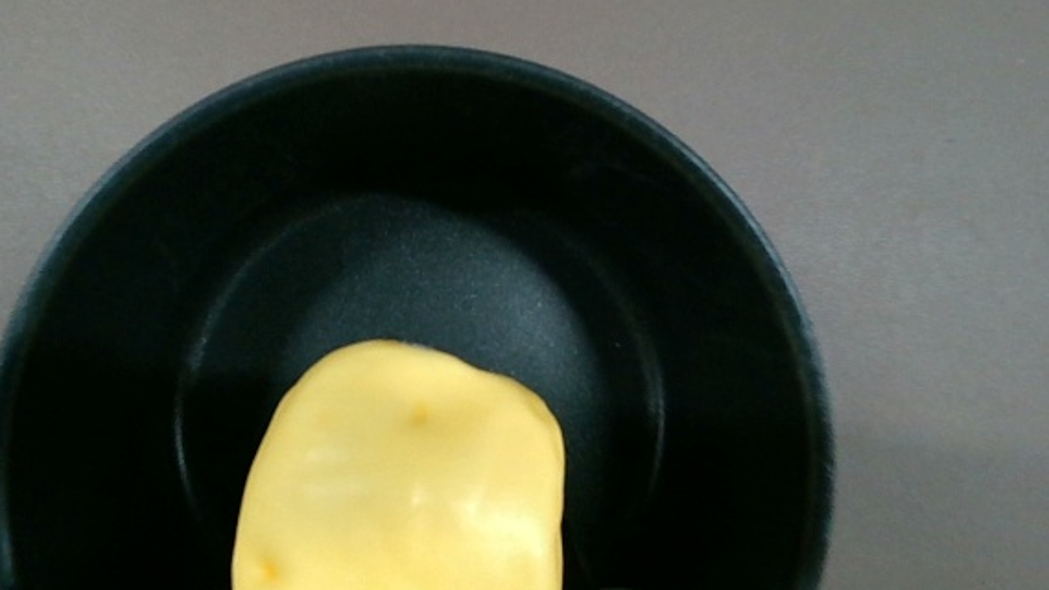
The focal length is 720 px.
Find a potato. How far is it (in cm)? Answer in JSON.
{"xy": [400, 546], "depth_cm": 10.6}
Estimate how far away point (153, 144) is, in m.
0.14
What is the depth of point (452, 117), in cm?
17.0
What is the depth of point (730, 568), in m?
0.17
